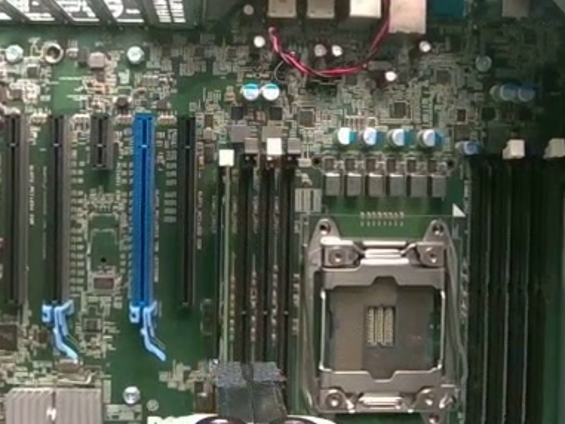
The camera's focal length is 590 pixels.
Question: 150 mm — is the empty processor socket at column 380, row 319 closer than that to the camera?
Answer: No.

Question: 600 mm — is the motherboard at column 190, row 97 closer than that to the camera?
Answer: Yes.

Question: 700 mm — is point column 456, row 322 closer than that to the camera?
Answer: Yes.

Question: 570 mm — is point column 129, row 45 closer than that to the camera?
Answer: Yes.

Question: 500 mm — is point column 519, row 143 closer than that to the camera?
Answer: Yes.

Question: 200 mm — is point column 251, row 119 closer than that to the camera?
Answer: No.

